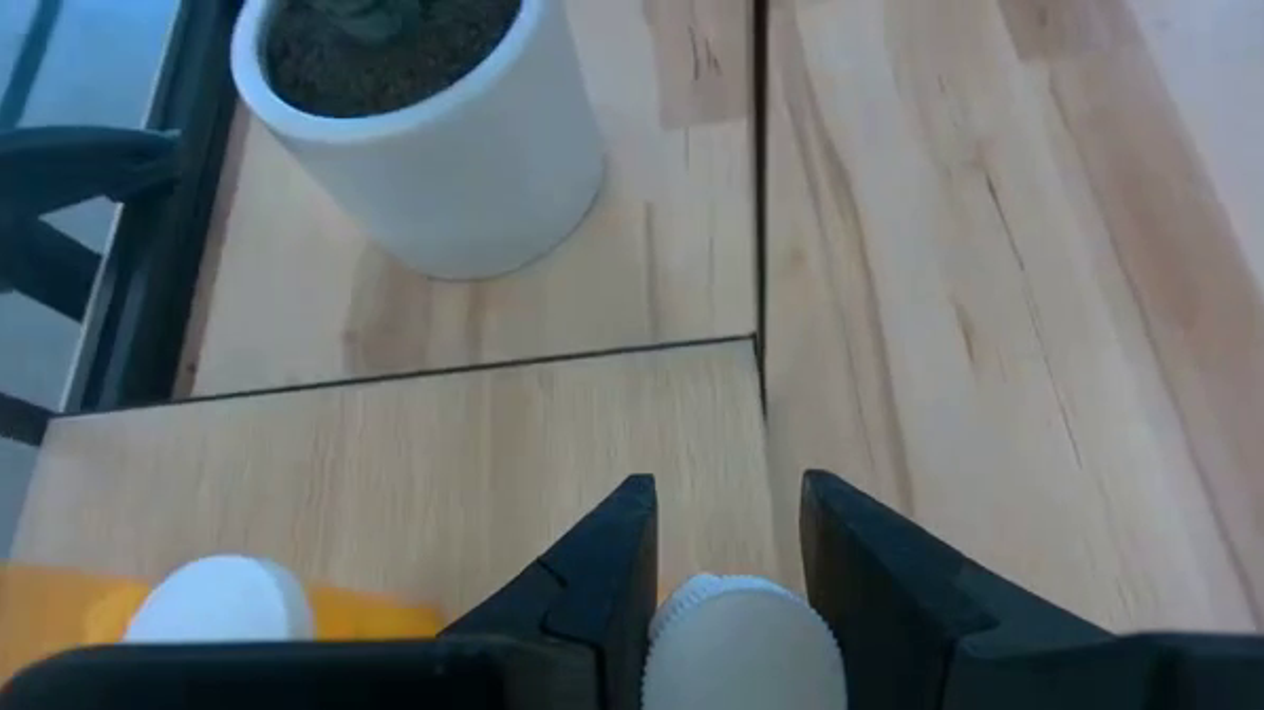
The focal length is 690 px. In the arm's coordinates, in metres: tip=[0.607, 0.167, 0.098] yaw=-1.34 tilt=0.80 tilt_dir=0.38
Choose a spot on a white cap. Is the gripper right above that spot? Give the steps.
White cap: at (742, 689)
Going straight down, the gripper lands at: (741, 561)
Gap right in the image ≈ 0.003 m
Gap up in the image ≈ -0.027 m
Image right, in the arm's axes = (cos(yaw), sin(yaw)) = (cos(-1.34), sin(-1.34)) = (0.229, -0.973)
Image up, in the arm's axes = (-sin(yaw), cos(yaw)) = (0.973, 0.229)
Move = gap right × image right + gap up × image up = 0.003 × (0.229, -0.973) + (-0.027) × (0.973, 0.229) = (-0.026, -0.009) m
New position = tip + move = (0.607, 0.167) + (-0.026, -0.009) = (0.581, 0.158) m
Distance to move = √((-0.026)² + (-0.009)²) = 0.028 m
Lined up (within 0.02 m)? 0.028 ≥ 0.02, so no
